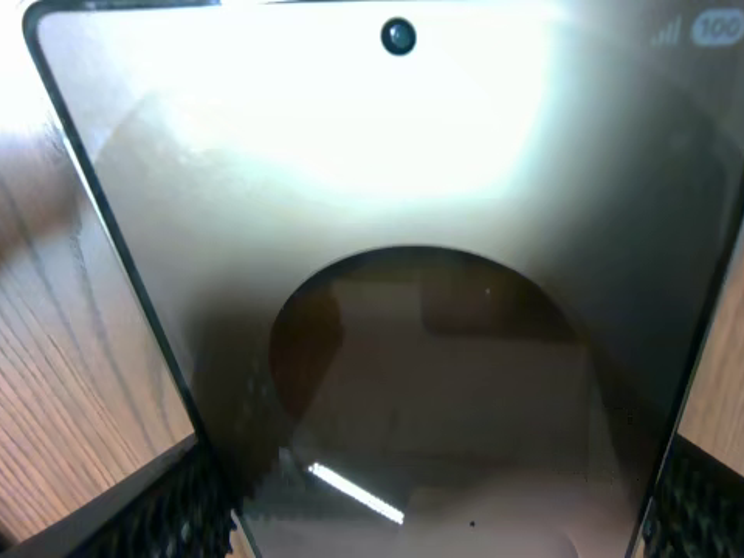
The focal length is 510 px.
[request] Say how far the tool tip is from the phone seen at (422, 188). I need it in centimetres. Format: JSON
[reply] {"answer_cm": 5.6}
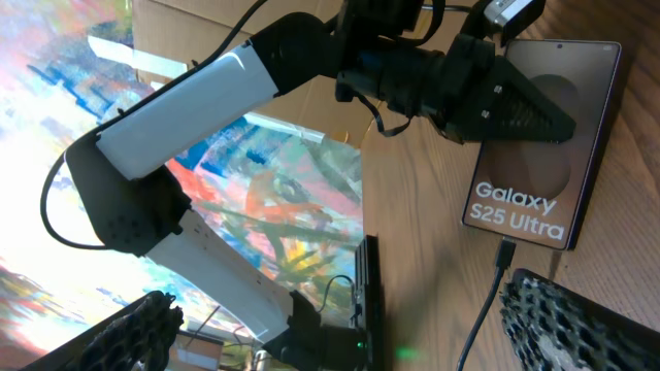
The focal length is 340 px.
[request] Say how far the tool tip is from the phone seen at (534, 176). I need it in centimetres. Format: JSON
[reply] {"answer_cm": 22.7}
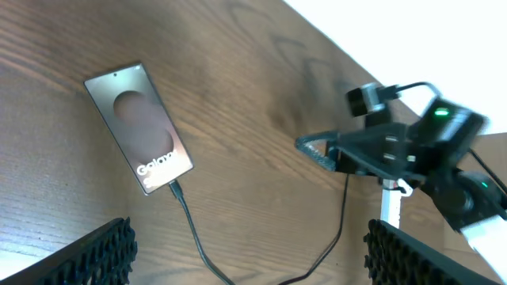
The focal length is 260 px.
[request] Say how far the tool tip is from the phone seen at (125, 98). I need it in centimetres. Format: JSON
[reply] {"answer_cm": 30.6}
